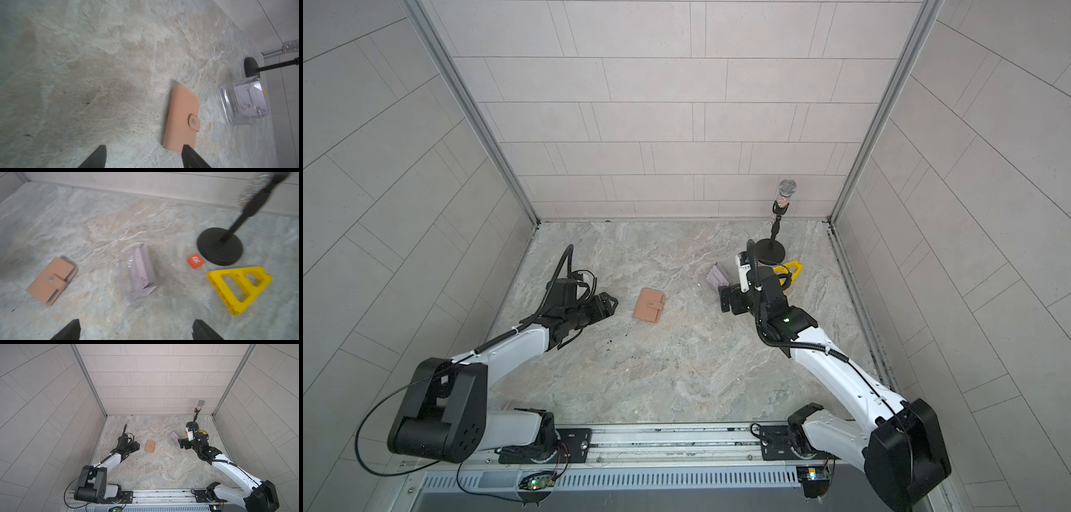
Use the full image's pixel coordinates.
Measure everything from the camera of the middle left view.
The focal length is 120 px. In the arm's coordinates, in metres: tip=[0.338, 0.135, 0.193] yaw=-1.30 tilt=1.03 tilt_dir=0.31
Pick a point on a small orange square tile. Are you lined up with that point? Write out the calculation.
Small orange square tile: pixel (195, 260)
Spot straight below the gripper: (141, 334)
Error right in the image ≈ 0.148 m
Error up in the image ≈ 0.152 m
Image right, in the arm's axes = (cos(yaw), sin(yaw)) = (cos(-1.30), sin(-1.30)) = (0.267, -0.964)
Image up, in the arm's axes = (-sin(yaw), cos(yaw)) = (0.964, 0.267)
Move = error right * image right + error up * image up = 0.148 * (0.267, -0.964) + 0.152 * (0.964, 0.267) = (0.186, -0.102) m
New position = tip + move = (0.338, 0.135) + (0.186, -0.102) = (0.524, 0.033) m
Distance to move = sqrt(0.186^2 + (-0.102)^2) = 0.212 m
Lined up (within 0.02 m)? 0.212 >= 0.02, so no
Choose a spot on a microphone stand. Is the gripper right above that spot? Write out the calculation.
Microphone stand: pixel (220, 248)
Spot straight below the gripper: (141, 334)
Error right in the image ≈ 0.223 m
Error up in the image ≈ 0.185 m
Image right, in the arm's axes = (cos(yaw), sin(yaw)) = (cos(-1.30), sin(-1.30)) = (0.267, -0.964)
Image up, in the arm's axes = (-sin(yaw), cos(yaw)) = (0.964, 0.267)
Move = error right * image right + error up * image up = 0.223 * (0.267, -0.964) + 0.185 * (0.964, 0.267) = (0.238, -0.166) m
New position = tip + move = (0.338, 0.135) + (0.238, -0.166) = (0.576, -0.031) m
Distance to move = sqrt(0.238^2 + (-0.166)^2) = 0.290 m
Lined up (within 0.02 m)? 0.290 >= 0.02, so no
